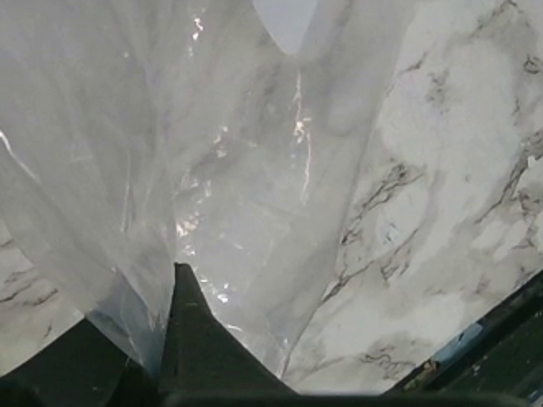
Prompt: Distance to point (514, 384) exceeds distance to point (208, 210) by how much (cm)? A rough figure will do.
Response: 16 centimetres

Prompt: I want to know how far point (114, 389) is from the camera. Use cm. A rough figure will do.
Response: 7 centimetres

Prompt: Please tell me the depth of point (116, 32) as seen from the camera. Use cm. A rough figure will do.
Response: 21 centimetres

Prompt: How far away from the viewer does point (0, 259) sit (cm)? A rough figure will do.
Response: 21 centimetres

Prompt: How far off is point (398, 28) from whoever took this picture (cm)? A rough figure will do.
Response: 27 centimetres

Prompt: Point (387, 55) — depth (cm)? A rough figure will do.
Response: 27 centimetres

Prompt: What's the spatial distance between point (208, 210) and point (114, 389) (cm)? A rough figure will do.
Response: 18 centimetres

